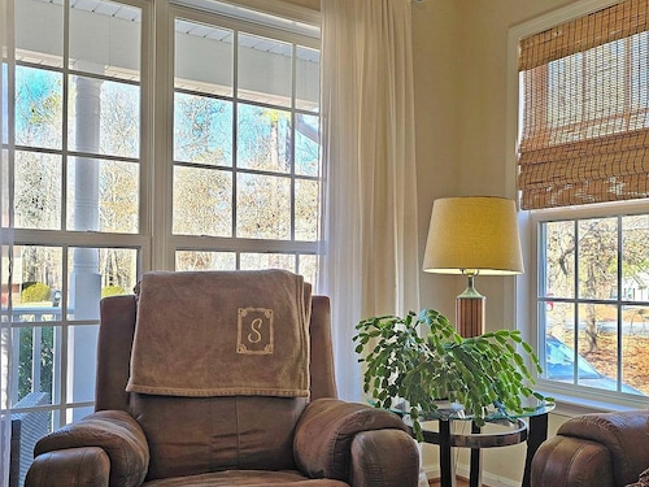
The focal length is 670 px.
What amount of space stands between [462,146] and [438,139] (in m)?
0.15

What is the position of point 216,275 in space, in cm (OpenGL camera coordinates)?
(-36, -11, -227)

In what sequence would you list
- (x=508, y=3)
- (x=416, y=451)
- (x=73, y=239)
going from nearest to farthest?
(x=416, y=451) → (x=73, y=239) → (x=508, y=3)

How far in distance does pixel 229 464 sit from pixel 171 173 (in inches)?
51.1

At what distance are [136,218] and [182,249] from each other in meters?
0.22

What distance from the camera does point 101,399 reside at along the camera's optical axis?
2126mm

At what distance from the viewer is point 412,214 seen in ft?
10.5

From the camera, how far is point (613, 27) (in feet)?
9.20

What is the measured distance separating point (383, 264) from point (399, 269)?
4.2 inches

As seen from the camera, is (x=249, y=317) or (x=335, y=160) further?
(x=335, y=160)

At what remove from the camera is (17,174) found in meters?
2.57

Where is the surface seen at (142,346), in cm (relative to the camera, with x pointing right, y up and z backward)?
(-56, -32, -211)

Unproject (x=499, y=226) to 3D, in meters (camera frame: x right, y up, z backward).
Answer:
(0.60, 0.06, -2.31)

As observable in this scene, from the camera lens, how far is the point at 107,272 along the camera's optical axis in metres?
2.73

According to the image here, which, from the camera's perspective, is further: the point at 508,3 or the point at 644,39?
the point at 508,3

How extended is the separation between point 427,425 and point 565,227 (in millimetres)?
1447

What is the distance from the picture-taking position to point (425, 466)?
3262 millimetres

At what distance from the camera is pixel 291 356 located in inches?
85.6

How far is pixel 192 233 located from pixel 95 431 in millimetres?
1285

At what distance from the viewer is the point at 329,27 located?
3.01m

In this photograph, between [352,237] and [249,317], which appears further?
[352,237]

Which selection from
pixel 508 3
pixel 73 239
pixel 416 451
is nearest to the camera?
pixel 416 451

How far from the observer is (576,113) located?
295cm
